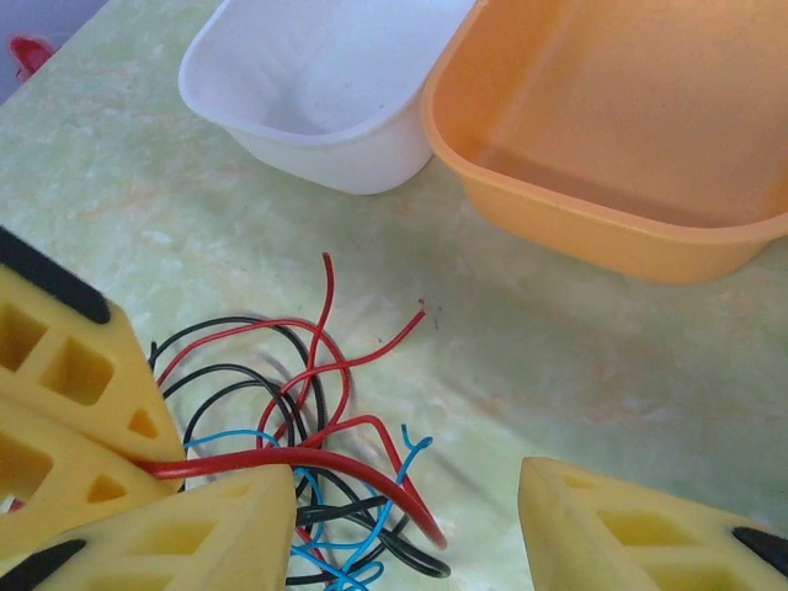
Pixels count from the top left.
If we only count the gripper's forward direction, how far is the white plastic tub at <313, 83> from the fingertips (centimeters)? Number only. 30.0
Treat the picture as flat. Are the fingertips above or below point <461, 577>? above
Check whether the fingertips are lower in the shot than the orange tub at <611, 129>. yes
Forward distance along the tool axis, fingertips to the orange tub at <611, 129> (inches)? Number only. 7.8
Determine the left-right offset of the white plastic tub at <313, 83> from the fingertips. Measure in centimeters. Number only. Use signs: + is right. -6.1
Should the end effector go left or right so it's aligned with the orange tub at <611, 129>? right
